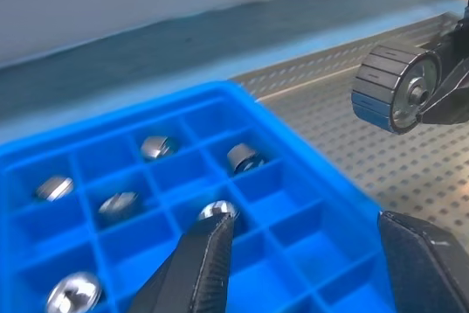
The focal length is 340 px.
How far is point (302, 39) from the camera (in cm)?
56.2
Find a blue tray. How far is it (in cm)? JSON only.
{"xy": [308, 263], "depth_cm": 24.3}
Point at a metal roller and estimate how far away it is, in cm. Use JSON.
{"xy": [397, 77], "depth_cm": 13.2}
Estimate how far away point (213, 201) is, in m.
0.27
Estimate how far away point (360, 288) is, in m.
0.23
